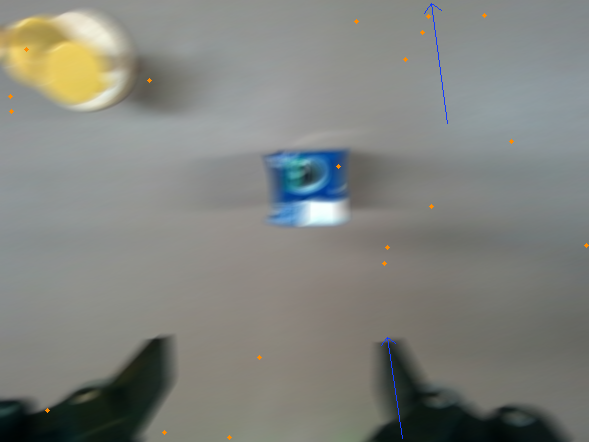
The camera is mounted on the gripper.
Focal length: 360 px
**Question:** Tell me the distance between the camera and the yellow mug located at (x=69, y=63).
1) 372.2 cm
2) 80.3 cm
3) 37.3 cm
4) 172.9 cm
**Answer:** 3

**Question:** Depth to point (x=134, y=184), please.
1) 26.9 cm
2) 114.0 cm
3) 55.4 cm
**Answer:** 3

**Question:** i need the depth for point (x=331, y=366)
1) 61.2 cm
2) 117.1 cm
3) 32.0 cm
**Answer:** 1

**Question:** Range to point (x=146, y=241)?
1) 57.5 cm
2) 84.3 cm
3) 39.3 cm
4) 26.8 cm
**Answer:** 1

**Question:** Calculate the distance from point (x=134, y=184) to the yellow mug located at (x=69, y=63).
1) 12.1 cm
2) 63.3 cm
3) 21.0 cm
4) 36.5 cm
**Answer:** 3

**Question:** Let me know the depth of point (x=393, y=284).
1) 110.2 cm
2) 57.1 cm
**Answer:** 2

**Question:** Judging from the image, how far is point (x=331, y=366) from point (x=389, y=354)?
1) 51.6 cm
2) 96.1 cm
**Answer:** 1

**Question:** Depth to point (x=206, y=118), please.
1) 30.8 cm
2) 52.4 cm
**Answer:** 2

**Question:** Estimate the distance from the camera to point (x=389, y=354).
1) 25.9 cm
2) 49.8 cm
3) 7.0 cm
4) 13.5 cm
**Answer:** 4

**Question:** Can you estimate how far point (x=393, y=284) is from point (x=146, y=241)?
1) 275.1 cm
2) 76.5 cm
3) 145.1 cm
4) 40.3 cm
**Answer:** 4

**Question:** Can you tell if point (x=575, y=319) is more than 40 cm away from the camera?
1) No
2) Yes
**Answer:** 2

